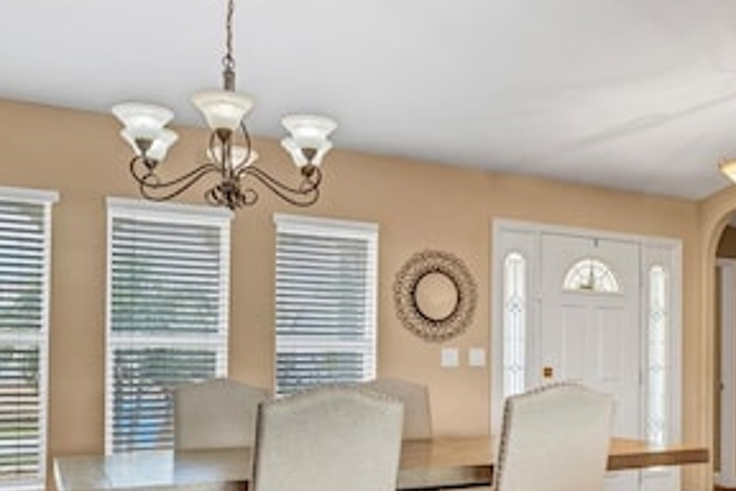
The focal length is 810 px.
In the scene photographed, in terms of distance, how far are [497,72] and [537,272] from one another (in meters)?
1.78

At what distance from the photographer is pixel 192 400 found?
3.70m

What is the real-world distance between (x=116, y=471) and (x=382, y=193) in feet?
9.25

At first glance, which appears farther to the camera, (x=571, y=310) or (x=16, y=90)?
(x=571, y=310)

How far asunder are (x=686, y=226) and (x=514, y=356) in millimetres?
1834

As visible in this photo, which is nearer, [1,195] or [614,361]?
[1,195]

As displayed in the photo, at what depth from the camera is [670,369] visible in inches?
231

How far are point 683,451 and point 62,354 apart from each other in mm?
3130

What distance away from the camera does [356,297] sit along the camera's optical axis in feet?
16.5

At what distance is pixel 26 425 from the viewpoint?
4.29 m

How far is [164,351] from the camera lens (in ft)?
14.9

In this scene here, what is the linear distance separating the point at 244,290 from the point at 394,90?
141 centimetres

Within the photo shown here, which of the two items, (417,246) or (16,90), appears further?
(417,246)

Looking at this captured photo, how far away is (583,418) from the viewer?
2.68 metres

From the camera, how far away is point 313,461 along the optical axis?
235 cm

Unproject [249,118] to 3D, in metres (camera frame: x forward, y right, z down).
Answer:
(4.73, -0.62, -0.67)

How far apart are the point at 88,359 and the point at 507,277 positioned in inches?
104

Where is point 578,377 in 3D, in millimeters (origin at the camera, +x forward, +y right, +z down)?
(5598, 1518, 941)

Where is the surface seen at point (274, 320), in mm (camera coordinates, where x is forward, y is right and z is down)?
(4810, -524, 454)

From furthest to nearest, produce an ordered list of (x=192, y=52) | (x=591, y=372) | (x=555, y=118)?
(x=591, y=372) > (x=555, y=118) > (x=192, y=52)

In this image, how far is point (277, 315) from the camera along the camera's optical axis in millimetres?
4829

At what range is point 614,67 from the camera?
4168mm

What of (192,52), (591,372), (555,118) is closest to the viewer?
(192,52)
